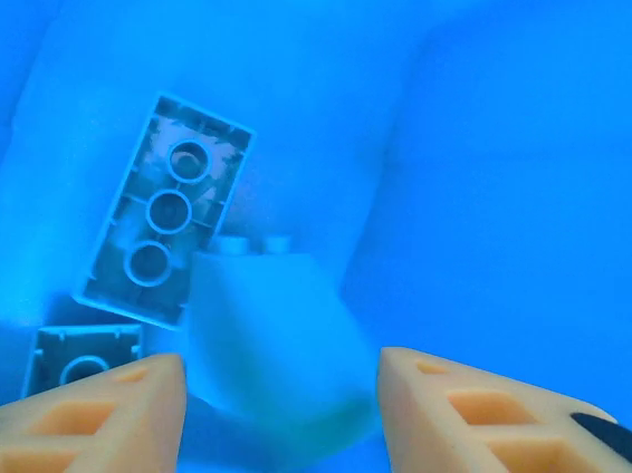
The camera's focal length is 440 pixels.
Query: Starting at the upturned blue brick @ (x=165, y=211) in the picture, which horizontal direction leads toward the blurred light blue brick @ (x=269, y=345), left or right?
a: right
b: left
Result: a
Query: With a gradient filter shading the lower part of the frame, which of the upturned blue brick @ (x=165, y=211) or the blurred light blue brick @ (x=269, y=345) receives heavier shading?
a: the blurred light blue brick
b: the upturned blue brick
Result: a
Query: Working up from the photo's lower edge, would the upturned blue brick @ (x=165, y=211) be met later than the blurred light blue brick @ (x=269, y=345)?
a: no
b: yes
Result: b
Query: From the camera's view, which side of the blurred light blue brick @ (x=269, y=345) faces away from the upturned blue brick @ (x=165, y=211), right or left, so a sideways reach there won't hit the upturned blue brick @ (x=165, y=211)?
a: left
b: right
Result: b
Query: Suppose scene points in front of the lens get negative z values. Which object's z is the maximum of the two, the blurred light blue brick @ (x=269, y=345) or the upturned blue brick @ (x=165, y=211)?
a: the upturned blue brick
b: the blurred light blue brick
Result: b
Query: If a depth image from this camera shows near things brighter, would the blurred light blue brick @ (x=269, y=345) appear darker than the upturned blue brick @ (x=165, y=211)?
a: yes
b: no
Result: b
